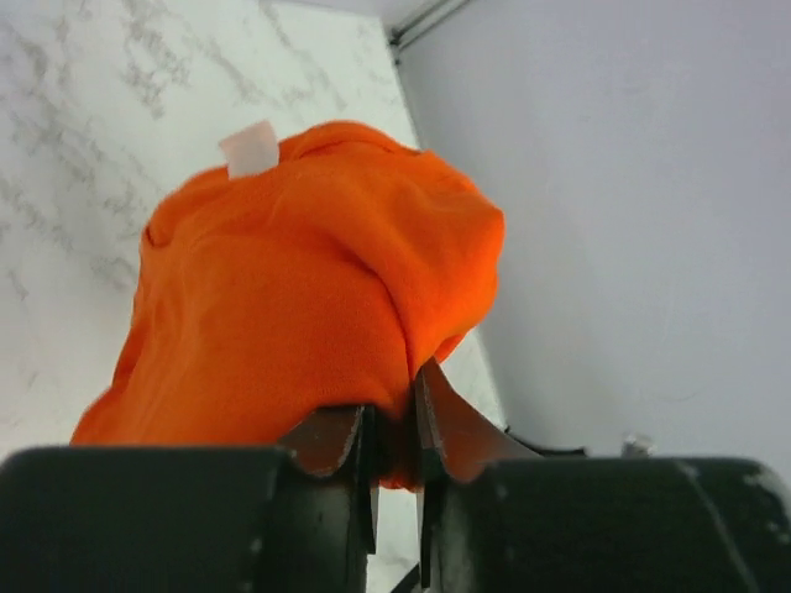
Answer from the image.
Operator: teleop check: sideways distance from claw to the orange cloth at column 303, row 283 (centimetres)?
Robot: The left/right displacement of the orange cloth relative to the tool tip is 2.3 cm left.
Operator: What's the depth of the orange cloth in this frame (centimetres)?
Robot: From the viewpoint of this photo, the orange cloth is 12.1 cm away.
